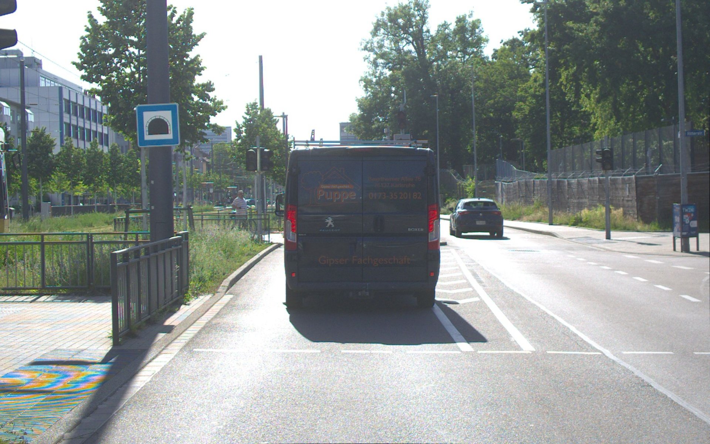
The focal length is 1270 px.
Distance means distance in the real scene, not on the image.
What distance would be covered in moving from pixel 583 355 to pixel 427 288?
3.62 metres

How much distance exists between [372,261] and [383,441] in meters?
7.69

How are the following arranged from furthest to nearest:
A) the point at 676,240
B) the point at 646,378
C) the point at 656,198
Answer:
the point at 656,198
the point at 676,240
the point at 646,378

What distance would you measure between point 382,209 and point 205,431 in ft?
25.2

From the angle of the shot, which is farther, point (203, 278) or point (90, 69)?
point (90, 69)

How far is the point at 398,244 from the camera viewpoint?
15.8m

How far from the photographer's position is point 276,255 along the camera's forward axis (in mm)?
31505

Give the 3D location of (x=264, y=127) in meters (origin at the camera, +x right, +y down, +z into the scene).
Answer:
(-3.97, -4.06, 57.12)

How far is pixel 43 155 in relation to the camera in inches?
3043

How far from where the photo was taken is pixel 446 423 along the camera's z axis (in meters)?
8.71

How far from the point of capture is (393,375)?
1110 cm

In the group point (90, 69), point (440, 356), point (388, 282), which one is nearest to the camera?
point (440, 356)

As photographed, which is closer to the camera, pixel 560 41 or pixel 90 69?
pixel 90 69

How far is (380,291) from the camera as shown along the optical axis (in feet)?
51.6

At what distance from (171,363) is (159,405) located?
2350 mm

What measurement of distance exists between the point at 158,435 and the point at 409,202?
7.93 m

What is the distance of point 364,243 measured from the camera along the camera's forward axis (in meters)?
15.7

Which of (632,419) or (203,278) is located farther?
(203,278)

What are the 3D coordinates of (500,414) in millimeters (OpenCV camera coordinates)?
(1062, 1409, 9122)

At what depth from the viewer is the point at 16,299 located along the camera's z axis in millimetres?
18908

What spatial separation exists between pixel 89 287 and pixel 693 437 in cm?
1275

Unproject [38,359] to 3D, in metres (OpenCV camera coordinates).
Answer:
(-2.92, 1.31, 11.78)

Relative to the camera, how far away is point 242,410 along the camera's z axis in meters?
9.29
